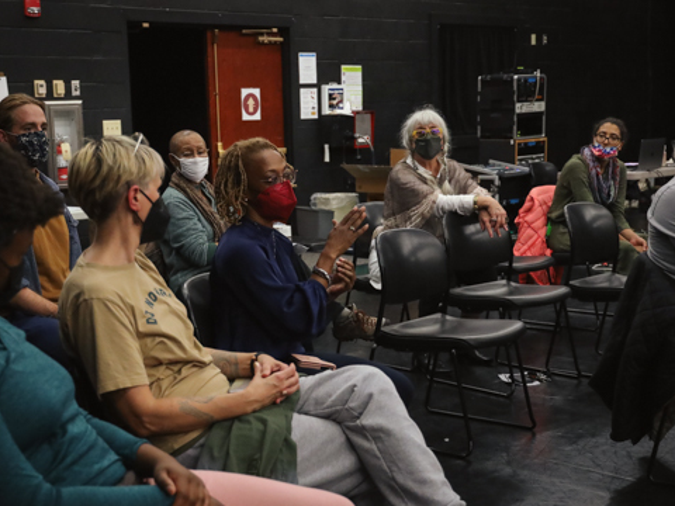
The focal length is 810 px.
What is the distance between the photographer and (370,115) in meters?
7.91

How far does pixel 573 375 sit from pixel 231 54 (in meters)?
4.77

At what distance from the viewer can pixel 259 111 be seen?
769cm

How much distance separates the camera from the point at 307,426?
6.34 ft

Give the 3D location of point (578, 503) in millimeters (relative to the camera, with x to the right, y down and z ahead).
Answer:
(788, 820, 2647)

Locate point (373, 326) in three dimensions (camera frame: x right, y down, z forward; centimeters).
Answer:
(15, 31, 341)

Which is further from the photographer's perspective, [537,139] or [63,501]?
[537,139]

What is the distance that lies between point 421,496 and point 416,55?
7.23 metres

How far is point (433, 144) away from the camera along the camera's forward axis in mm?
4326

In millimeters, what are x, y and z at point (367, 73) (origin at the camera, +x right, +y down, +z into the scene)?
(308, -1826, 8230)

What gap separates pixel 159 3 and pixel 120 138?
5.23m

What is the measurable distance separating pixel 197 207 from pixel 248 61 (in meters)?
4.18

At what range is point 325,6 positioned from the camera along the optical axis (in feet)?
25.7

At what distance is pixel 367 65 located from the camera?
324 inches

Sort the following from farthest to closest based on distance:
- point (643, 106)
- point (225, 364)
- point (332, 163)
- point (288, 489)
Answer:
point (643, 106) > point (332, 163) > point (225, 364) > point (288, 489)

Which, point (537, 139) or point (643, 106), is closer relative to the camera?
point (537, 139)

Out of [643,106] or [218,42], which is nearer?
[218,42]

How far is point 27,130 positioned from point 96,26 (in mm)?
3903

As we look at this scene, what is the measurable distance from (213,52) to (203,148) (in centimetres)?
379

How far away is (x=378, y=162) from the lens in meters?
8.37

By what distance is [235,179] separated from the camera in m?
2.38

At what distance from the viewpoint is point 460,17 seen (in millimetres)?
8897

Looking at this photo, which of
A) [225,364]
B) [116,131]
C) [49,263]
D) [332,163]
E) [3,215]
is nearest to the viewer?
[3,215]
